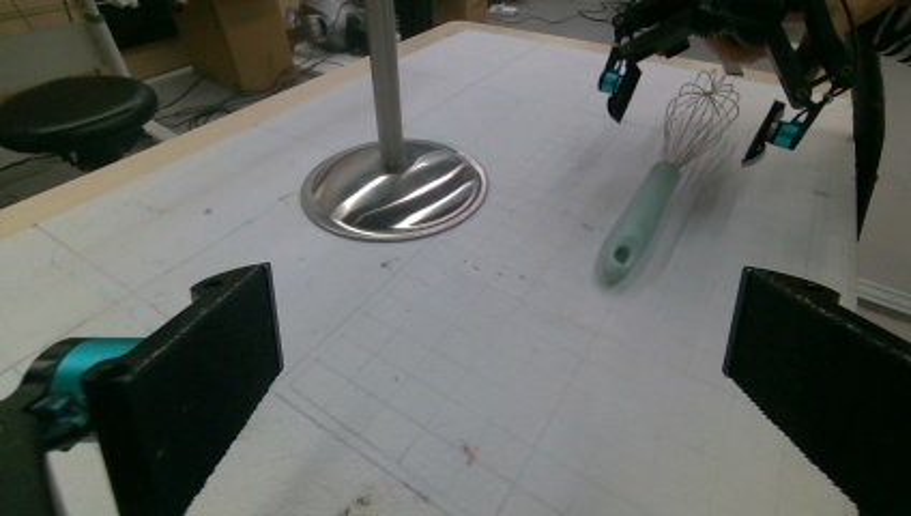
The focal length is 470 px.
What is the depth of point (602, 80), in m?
0.338
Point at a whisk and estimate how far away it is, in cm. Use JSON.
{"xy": [703, 108], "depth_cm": 49.2}
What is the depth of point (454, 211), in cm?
34.5
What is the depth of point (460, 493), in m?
0.197
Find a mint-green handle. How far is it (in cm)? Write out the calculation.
Pixel: (628, 241)
Opposite edges: (624, 213), (653, 230)
Span in the image = sqrt((653 - 624)^2 + (230 - 213)^2) = 34 px
Physical span ≈ 2.2 cm
Depth = focal length * physical span / span in the image = 470 * 2.2 / 34 = 30.4 cm
